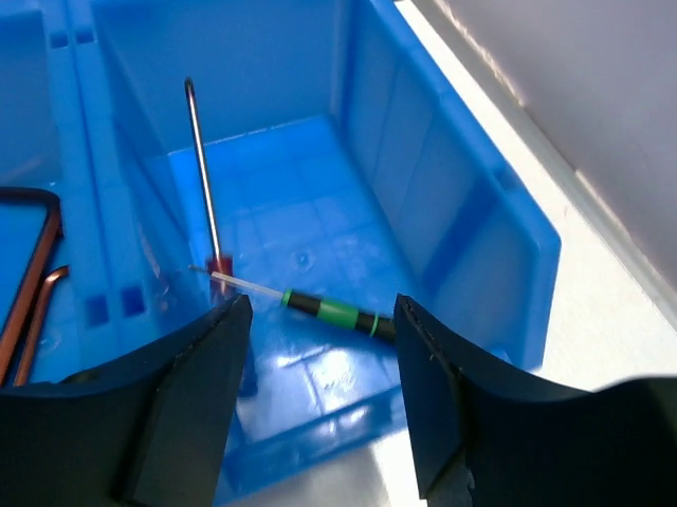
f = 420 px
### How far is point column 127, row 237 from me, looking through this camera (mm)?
Approximately 141 millimeters.

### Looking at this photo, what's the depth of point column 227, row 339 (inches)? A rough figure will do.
That's 5 inches.

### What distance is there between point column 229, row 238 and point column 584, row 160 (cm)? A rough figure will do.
Estimated: 28 centimeters.

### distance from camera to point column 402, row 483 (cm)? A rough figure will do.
Roughly 21 centimeters.

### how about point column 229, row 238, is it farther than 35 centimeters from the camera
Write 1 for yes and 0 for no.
0

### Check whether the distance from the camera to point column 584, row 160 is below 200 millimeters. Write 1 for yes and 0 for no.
0

